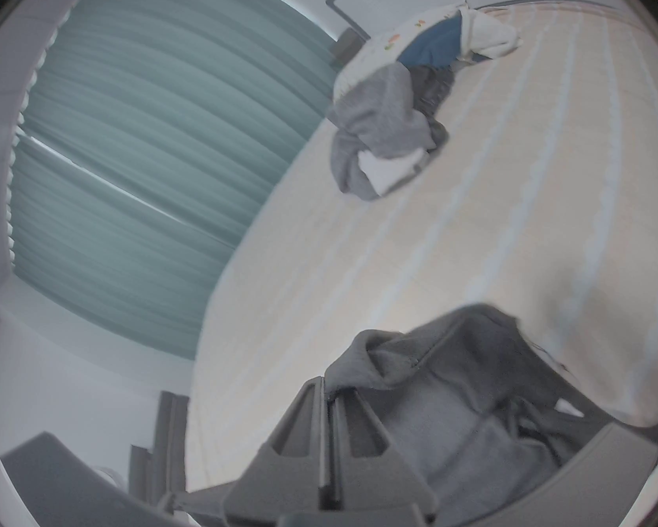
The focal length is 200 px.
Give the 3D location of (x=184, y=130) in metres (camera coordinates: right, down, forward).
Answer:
(-0.905, -0.858, 0.985)

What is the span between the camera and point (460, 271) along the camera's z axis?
177 millimetres

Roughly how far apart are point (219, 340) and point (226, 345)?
127 millimetres

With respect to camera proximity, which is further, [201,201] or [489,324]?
[201,201]

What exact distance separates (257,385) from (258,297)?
258 mm

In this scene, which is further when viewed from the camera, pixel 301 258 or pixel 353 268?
pixel 301 258

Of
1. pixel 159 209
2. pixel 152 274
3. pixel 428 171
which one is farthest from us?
pixel 152 274

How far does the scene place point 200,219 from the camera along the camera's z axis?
1.301 m

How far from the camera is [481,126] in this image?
0.700 ft

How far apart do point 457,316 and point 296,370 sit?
0.254 meters

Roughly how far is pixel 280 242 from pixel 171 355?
2.394 meters

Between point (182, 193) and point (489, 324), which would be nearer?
point (489, 324)

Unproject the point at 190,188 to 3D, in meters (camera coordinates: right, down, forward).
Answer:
(-0.939, -0.522, 1.175)

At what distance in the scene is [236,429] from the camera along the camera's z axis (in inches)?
14.20

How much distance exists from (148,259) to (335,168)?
67.39 inches

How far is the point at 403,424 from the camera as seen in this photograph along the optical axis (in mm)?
133

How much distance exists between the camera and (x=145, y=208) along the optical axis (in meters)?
1.108

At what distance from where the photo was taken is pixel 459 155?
0.747 ft

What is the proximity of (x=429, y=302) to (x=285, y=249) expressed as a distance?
16.97 inches

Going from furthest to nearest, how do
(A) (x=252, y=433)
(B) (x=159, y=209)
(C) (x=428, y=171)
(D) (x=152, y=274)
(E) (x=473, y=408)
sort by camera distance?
(D) (x=152, y=274) > (B) (x=159, y=209) > (A) (x=252, y=433) > (C) (x=428, y=171) > (E) (x=473, y=408)

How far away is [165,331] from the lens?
1.663 m

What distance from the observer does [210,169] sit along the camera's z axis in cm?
116.9

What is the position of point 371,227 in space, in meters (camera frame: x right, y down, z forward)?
(0.065, -0.056, 0.309)
